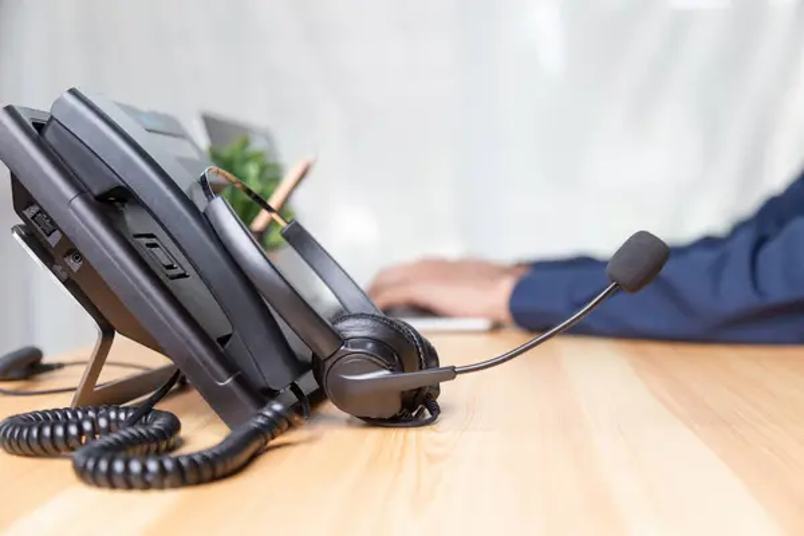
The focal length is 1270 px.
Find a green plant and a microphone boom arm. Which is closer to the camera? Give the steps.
Green plant: at (253, 180), depth: about 120.9 cm
Microphone boom arm: at (543, 335), depth: about 64.3 cm
Comparison: 64.3 < 120.9
Closer to the camera: microphone boom arm
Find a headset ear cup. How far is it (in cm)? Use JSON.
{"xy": [398, 343], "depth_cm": 65.1}
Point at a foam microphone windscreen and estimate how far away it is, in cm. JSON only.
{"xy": [638, 261], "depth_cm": 63.3}
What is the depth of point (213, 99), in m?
1.75
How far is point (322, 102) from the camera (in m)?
1.77
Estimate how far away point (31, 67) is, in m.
1.58
